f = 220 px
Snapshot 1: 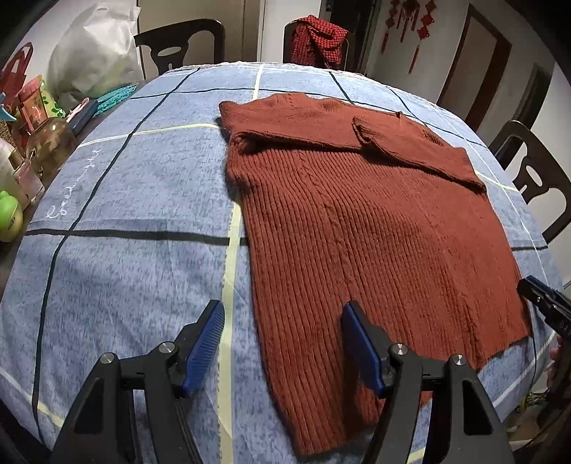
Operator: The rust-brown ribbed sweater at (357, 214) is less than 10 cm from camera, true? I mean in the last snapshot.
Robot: no
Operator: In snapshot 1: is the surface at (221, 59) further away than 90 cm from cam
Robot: no
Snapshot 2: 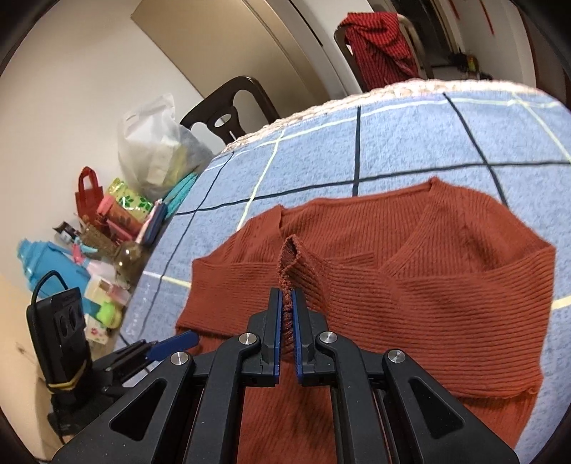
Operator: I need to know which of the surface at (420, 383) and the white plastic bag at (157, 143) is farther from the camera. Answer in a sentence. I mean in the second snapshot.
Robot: As for the surface at (420, 383) and the white plastic bag at (157, 143), the farther away is the white plastic bag at (157, 143).
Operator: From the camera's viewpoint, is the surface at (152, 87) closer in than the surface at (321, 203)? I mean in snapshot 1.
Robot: no
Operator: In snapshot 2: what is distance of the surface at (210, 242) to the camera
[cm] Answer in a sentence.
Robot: The distance between the lens and the surface at (210, 242) is 33.0 cm.
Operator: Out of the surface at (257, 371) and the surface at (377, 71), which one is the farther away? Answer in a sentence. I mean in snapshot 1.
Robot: Comparing the surface at (377, 71) and the surface at (257, 371), the more distant object is the surface at (377, 71).
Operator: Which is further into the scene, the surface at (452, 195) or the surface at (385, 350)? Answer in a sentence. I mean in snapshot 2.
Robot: Between the surface at (385, 350) and the surface at (452, 195), the one that lies farther from the camera is the surface at (452, 195).
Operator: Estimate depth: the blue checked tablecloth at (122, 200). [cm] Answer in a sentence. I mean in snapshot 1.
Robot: The estimated depth of the blue checked tablecloth at (122, 200) from the camera is 15.2 cm.
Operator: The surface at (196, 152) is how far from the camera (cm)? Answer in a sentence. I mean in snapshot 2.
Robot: The surface at (196, 152) appears at a camera distance of 70.2 cm.
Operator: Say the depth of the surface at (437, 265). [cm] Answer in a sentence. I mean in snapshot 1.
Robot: The surface at (437, 265) lies at roughly 13.7 cm from the camera.
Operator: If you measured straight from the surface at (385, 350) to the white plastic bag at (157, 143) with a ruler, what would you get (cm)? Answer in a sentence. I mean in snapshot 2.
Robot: The segment joining the surface at (385, 350) and the white plastic bag at (157, 143) has a length of 81.1 cm.
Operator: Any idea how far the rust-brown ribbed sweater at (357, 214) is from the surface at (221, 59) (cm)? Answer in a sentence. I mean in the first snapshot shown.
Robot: Taking depth into account, the rust-brown ribbed sweater at (357, 214) and the surface at (221, 59) are 77.2 cm apart.
